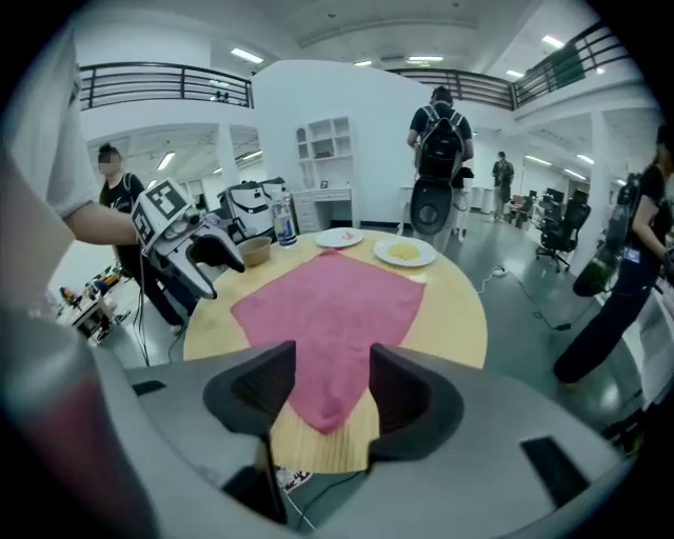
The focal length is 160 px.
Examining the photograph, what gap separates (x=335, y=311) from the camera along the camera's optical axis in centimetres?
25.2

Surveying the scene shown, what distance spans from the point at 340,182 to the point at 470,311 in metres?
2.891

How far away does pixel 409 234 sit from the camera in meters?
2.402

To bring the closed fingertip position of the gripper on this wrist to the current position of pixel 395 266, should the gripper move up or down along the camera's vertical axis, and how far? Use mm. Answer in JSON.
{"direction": "up", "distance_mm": 49}

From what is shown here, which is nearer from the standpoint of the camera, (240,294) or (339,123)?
(240,294)

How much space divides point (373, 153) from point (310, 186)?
127.4cm

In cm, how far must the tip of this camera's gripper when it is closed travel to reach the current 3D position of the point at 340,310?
14.9

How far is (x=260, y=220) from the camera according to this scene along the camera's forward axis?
2.372 metres

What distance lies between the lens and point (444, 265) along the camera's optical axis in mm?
319

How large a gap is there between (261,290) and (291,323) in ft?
0.410

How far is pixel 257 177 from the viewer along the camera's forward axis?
5443mm

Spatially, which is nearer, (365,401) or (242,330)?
(365,401)

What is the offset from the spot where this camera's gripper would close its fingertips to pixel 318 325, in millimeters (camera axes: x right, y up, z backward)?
(-18, -39, -123)

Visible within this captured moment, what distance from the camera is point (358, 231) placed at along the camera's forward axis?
1.709 feet

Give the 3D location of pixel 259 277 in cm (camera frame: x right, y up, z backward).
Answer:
(-18.2, -3.0, -36.1)

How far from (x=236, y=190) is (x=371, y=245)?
8.113 feet

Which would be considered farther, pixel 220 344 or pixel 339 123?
pixel 339 123

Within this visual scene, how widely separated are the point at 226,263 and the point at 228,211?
7.957 feet

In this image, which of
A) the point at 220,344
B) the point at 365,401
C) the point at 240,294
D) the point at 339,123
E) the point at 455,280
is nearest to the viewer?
the point at 365,401

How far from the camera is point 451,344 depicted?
0.171 metres

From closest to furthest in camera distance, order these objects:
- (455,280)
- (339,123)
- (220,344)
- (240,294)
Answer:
(220,344)
(455,280)
(240,294)
(339,123)

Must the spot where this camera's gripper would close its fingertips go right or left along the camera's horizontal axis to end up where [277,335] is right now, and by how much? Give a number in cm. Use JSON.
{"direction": "left", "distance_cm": 8.0}

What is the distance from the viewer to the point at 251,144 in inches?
158.31

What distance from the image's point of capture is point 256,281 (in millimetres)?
346

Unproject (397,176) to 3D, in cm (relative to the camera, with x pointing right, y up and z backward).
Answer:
(101.9, 144.8, -229.0)

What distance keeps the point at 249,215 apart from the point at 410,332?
258.3 cm

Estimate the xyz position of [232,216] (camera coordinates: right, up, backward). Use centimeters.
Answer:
(-154.9, 73.5, -209.3)
